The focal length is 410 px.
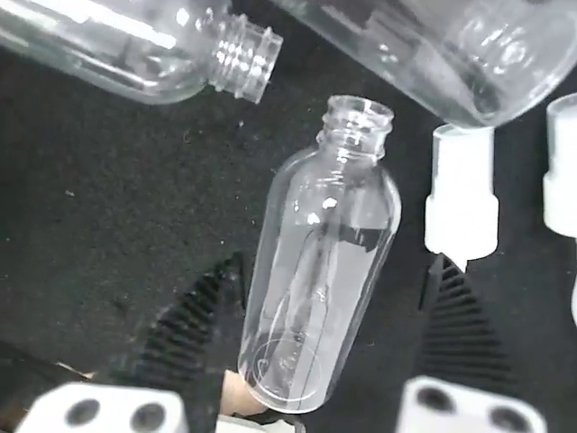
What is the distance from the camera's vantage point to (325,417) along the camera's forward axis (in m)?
0.204

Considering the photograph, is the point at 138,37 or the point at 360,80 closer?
the point at 138,37

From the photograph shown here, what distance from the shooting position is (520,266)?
15.7cm

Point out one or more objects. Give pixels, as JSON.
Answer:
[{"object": "uncapped bottle", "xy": [321, 280]}]

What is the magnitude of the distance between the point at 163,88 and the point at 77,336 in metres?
0.136

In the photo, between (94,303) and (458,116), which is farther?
(94,303)

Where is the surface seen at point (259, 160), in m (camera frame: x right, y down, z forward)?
(-0.008, -0.018, 0.143)

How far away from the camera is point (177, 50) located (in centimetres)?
9.8

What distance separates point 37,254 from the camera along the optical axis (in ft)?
0.551

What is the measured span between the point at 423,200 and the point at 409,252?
22mm

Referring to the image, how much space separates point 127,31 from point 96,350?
15.3cm

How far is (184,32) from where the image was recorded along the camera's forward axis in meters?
0.096

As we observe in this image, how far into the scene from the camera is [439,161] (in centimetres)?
13.1

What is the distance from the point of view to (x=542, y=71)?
8.8 cm

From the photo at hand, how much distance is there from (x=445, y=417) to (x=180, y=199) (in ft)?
0.366

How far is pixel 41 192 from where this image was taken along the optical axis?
15.5cm

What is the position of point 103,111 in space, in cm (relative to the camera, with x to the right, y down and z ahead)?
(-6.1, -3.4, 13.9)

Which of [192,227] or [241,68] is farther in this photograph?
[192,227]
